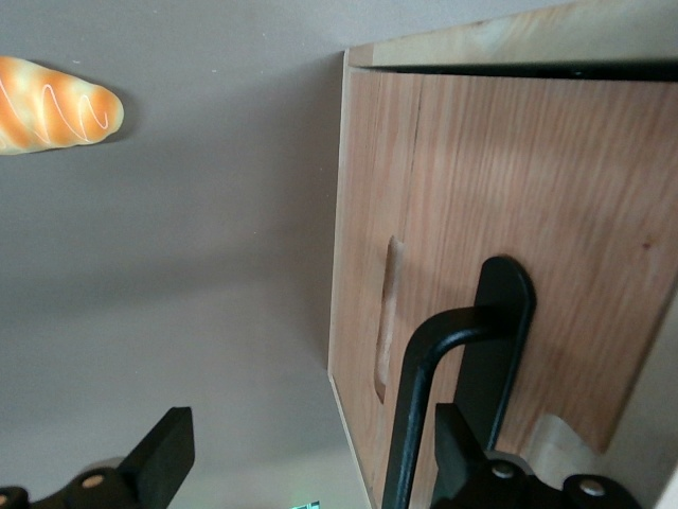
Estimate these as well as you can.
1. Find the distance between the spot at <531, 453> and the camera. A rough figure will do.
It's 0.14 m away.
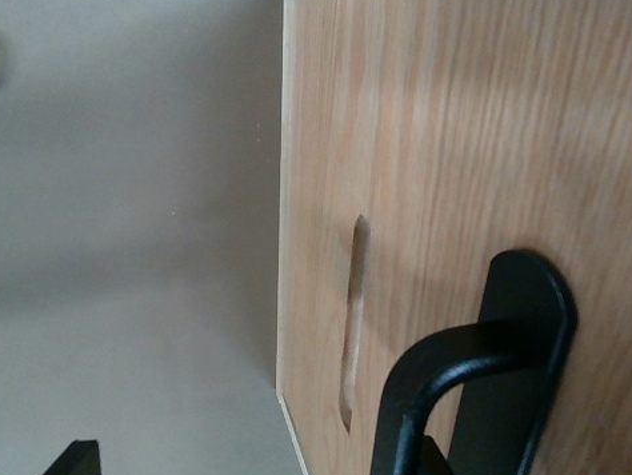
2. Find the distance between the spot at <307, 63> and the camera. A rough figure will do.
It's 0.30 m away.
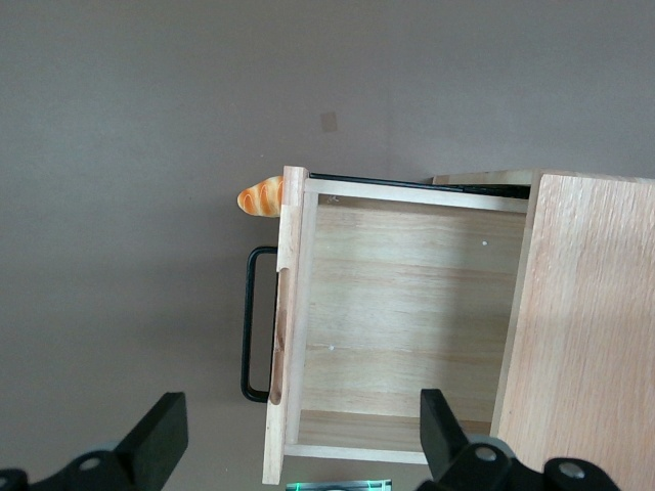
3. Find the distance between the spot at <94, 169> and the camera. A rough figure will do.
It's 0.63 m away.
